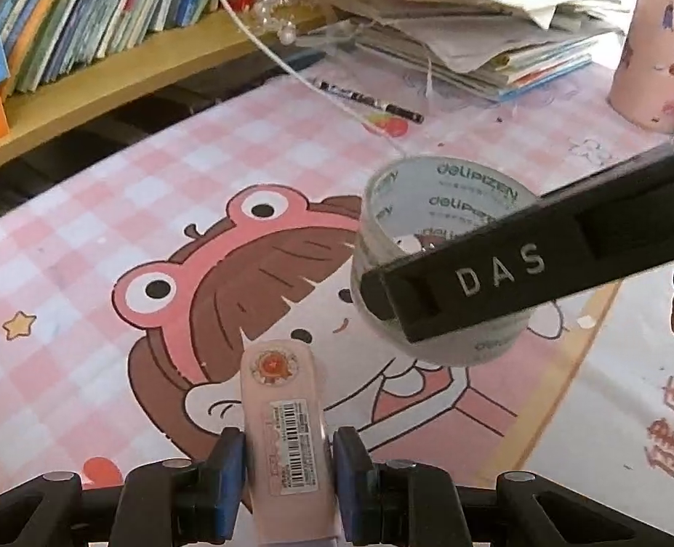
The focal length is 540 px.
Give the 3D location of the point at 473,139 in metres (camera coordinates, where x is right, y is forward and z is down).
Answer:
(0.110, 0.417, -0.108)

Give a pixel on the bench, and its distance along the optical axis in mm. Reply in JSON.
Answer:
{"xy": [16, 314], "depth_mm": 261}

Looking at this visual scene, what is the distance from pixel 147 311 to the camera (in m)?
0.270

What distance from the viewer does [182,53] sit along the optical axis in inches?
16.97

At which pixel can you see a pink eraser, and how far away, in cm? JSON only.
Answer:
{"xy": [288, 446], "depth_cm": 14.1}

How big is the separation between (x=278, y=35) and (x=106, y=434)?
1.253 ft

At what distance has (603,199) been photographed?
0.312ft

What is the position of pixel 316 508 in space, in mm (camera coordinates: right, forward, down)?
(-5, 131, 60)

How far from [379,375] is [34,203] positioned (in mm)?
262

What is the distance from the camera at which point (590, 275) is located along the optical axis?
0.101 metres

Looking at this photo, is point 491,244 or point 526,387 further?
point 526,387

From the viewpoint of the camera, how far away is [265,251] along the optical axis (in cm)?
30.7

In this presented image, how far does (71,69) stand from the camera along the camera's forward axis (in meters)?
0.403

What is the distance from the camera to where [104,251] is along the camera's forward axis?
0.301m

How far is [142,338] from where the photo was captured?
10.10 inches

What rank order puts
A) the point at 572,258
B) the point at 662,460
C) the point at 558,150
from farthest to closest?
the point at 558,150 → the point at 662,460 → the point at 572,258

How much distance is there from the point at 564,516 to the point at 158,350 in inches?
8.37

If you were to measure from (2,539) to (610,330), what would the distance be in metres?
0.297

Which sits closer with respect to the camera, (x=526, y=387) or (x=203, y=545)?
(x=203, y=545)
